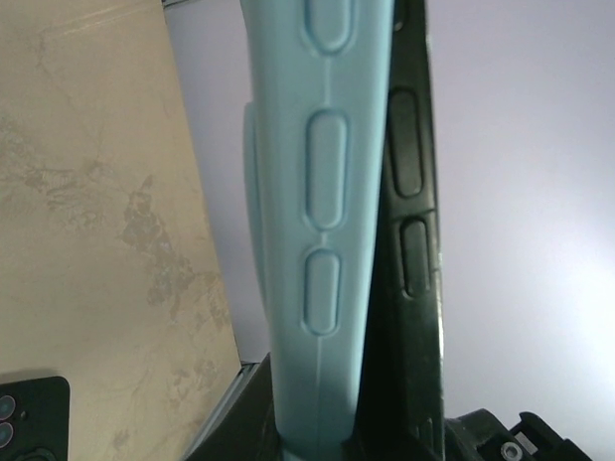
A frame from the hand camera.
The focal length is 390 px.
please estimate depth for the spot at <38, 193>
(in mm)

341

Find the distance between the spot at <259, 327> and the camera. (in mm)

773

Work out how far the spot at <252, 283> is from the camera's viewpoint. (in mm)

761

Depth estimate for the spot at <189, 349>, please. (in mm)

546

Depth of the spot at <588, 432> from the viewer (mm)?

712

